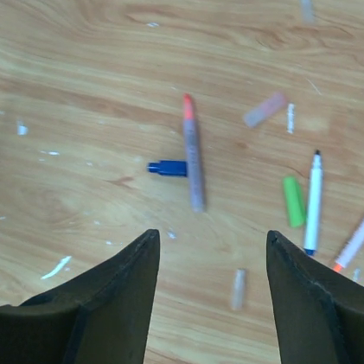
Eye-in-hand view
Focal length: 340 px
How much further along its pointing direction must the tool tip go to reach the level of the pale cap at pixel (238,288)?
0.041 metres
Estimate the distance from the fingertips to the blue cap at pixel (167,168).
0.149 metres
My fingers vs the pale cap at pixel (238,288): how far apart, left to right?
right 0.026 metres
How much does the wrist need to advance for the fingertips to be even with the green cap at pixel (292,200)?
0.092 metres
